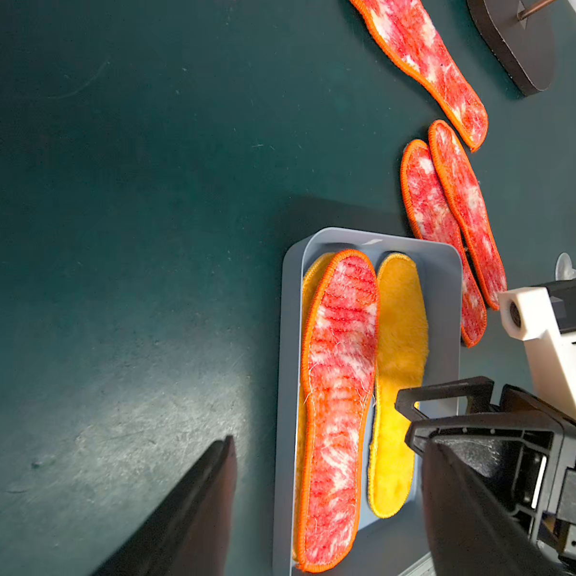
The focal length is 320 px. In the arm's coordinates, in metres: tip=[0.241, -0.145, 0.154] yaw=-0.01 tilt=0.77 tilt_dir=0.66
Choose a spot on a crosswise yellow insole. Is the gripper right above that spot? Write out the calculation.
Crosswise yellow insole: at (404, 327)
Going straight down, the gripper lands at: (198, 358)
Error right in the image: about 0.187 m
Error up in the image: about 0.003 m
Image right, in the arm's axes = (cos(yaw), sin(yaw)) = (cos(-0.01), sin(-0.01)) = (1.000, -0.010)
Image up, in the arm's axes = (-sin(yaw), cos(yaw)) = (0.010, 1.000)
Move = error right * image right + error up * image up = 0.187 * (1.000, -0.010) + 0.003 * (0.010, 1.000) = (0.187, 0.001) m
Goal = tip + move = (0.241, -0.145) + (0.187, 0.001) = (0.428, -0.144) m
Length of the move = sqrt(0.187^2 + 0.001^2) = 0.187 m
Lined up (within 0.02 m)? 0.187 >= 0.02, so no
